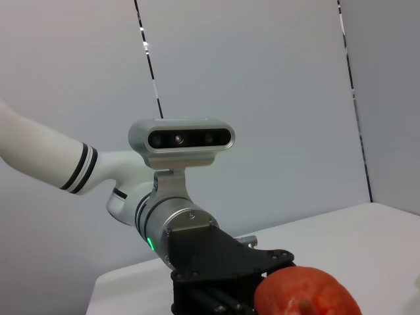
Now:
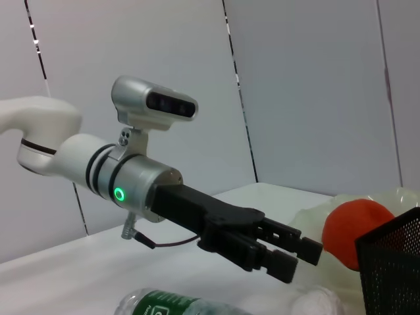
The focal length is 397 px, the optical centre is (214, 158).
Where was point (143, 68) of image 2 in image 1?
[249, 78]
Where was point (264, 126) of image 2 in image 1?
[382, 139]
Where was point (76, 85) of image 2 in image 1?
[183, 98]
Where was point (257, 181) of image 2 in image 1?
[371, 200]
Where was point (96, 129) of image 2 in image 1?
hidden
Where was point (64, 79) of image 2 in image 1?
[172, 93]
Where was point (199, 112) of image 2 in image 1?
[307, 122]
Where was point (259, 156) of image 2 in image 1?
[374, 171]
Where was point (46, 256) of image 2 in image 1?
[152, 265]
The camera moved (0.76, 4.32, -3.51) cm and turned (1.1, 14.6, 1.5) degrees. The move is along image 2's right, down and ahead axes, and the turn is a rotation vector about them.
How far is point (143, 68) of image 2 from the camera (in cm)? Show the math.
Match in image 1: (249, 78)
Lens distortion: small
Without the rotation = (249, 78) rotated by (-1.1, -14.6, -1.5) degrees = (145, 86)
Parallax in y = 86 - 68 = 18 px
Pixels from centre = 86 - 158 = -72 px
Depth = (focal length * move down - pixels from centre * move ahead) / parallax = (397 * 4.32 - (-72) * (-3.51)) / 18 = (1715.04 - 252.72) / 18 = 1462.32 / 18 = 81.2 cm
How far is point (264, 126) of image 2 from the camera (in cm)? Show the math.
Match in image 1: (382, 139)
Lens distortion: small
Without the rotation = (382, 139) rotated by (-1.1, -14.6, -1.5) degrees = (272, 145)
Parallax in y = 145 - 126 = 19 px
Pixels from centre = 145 - 158 = -13 px
Depth = (focal length * move down - pixels from centre * move ahead) / parallax = (397 * 4.32 - (-13) * (-3.51)) / 19 = (1715.04 - 45.63) / 19 = 1669.41 / 19 = 87.9 cm
